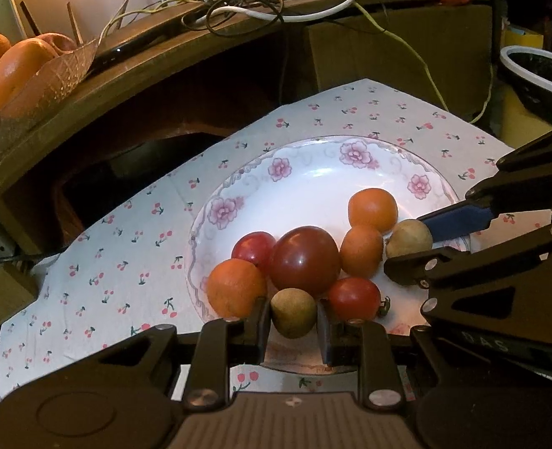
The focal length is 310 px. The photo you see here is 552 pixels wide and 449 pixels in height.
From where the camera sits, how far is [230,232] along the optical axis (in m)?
0.226

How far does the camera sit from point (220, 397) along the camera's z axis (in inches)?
2.40

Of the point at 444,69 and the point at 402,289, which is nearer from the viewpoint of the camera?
the point at 402,289

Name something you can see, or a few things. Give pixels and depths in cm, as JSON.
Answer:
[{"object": "orange fruit", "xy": [235, 292], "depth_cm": 15.8}, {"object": "red tomato", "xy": [354, 298], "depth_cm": 14.9}, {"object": "small brownish-green fruit", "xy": [292, 312], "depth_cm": 14.0}, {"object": "big dark tomato", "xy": [305, 264], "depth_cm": 16.1}]

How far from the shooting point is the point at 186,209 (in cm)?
27.8

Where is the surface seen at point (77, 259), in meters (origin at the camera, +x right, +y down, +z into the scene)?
(-0.206, 0.034, 0.273)

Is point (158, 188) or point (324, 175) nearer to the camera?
point (324, 175)

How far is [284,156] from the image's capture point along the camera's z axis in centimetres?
24.6

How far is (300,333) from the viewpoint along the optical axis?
0.142 m

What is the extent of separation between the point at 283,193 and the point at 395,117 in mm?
156

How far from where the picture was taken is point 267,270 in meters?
0.182

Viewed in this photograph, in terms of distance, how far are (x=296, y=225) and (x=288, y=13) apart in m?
0.234

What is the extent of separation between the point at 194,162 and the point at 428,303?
0.280 metres

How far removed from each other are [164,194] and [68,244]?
13.1cm

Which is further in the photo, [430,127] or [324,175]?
[430,127]

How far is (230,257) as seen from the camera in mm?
215

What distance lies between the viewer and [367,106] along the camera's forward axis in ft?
1.051

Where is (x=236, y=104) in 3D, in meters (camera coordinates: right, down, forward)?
(-0.057, -0.167, 0.406)
